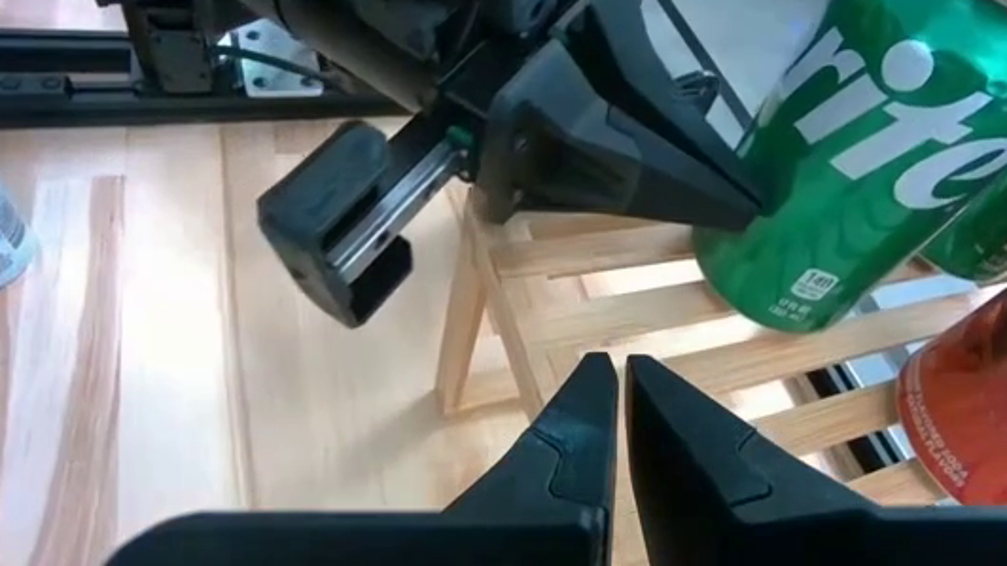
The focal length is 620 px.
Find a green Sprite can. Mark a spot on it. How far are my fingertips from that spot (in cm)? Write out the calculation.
Where the fingertips would meet: pixel (633, 385), depth ≈ 10.9 cm
Green Sprite can: pixel (941, 76), depth ≈ 14.4 cm
Forward = object depth − fingertip depth = 14.4 − 10.9 = 3.5 cm
Right of the fingertips ≈ 7.6 cm
Down from the fingertips ≈ -6.7 cm
Distance = √(forward² + right² + down²) = √(3.5² + 7.6² + (-6.7)²) = 10.7 cm
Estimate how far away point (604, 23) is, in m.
0.173
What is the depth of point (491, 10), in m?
0.164
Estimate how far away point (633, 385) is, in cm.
9.3
